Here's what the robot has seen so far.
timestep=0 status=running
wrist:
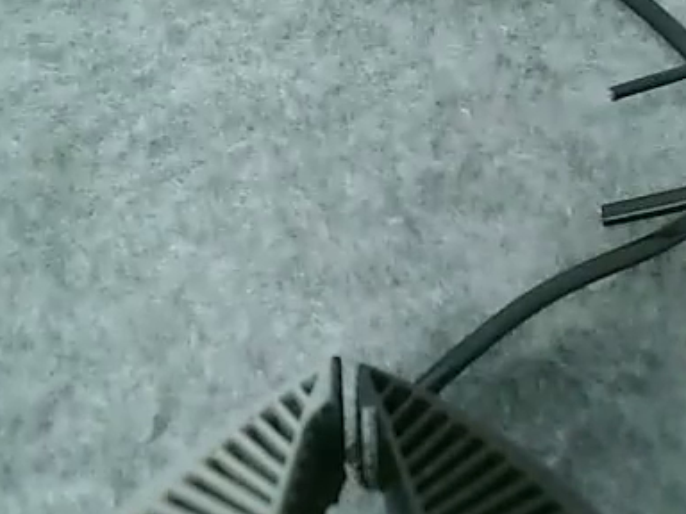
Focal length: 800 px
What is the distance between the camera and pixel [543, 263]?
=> 191 mm
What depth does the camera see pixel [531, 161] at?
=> 204 mm
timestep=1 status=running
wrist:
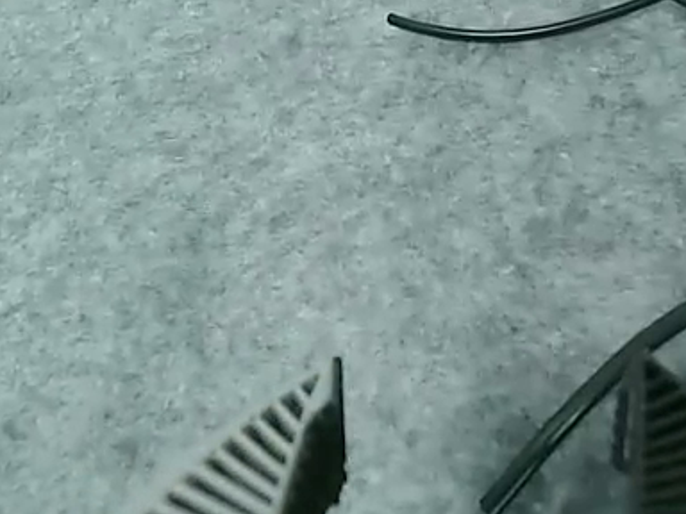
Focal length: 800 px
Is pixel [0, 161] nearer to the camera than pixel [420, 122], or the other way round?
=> Pixel [420, 122]
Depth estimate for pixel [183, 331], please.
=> 224 mm
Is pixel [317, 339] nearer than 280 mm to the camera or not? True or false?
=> True
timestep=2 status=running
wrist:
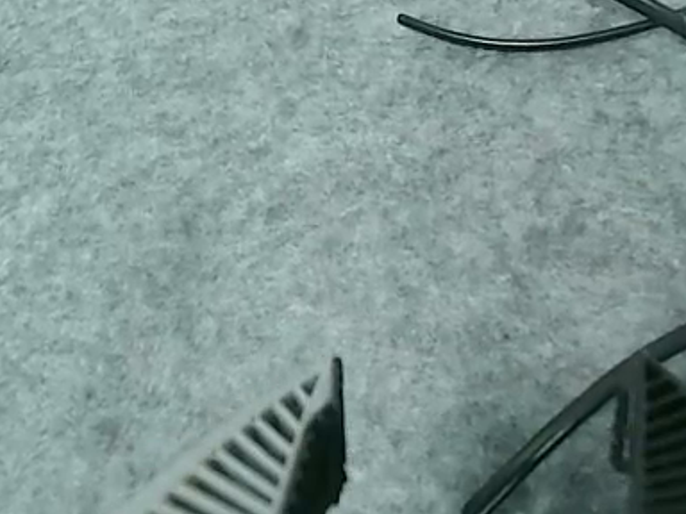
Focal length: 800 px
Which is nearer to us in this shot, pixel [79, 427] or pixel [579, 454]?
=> Pixel [579, 454]
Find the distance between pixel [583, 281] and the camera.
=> 199 mm
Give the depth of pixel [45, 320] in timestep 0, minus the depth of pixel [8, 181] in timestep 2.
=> -63 mm
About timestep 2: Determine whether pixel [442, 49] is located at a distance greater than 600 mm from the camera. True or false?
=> False
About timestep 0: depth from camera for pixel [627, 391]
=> 174 mm
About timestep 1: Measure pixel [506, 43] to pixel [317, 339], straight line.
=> 109 mm
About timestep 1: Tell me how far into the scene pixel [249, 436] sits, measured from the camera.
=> 109 mm
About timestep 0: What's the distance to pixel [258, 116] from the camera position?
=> 222 mm
